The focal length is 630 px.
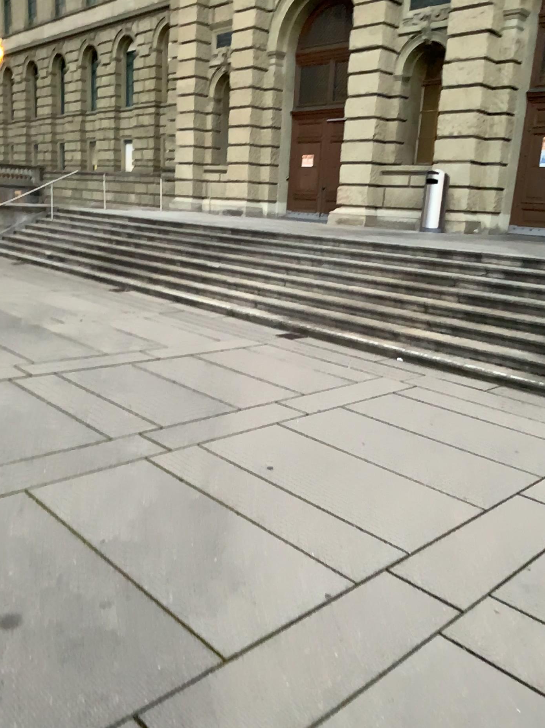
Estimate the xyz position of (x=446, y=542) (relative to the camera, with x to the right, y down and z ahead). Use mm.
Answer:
(877, 898, 3151)

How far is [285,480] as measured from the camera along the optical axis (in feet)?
12.3

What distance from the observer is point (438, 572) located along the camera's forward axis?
2881 mm

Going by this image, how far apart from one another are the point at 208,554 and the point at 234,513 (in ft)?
1.42

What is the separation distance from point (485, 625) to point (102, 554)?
1.66m

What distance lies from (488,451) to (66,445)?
289 centimetres

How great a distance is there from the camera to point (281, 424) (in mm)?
4759

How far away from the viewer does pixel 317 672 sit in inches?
86.6

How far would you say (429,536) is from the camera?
3.20 m

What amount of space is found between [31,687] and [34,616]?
38 cm

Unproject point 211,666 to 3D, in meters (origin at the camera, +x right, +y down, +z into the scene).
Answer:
(-0.21, 1.06, 2.20)

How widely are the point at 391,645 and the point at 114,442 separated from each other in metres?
2.39

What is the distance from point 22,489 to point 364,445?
7.41 feet

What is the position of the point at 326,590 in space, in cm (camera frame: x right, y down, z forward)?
(23, 97, 270)

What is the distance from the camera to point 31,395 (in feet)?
16.1

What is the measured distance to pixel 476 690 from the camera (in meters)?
2.16

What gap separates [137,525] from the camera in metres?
3.11

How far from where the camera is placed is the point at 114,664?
85.8 inches
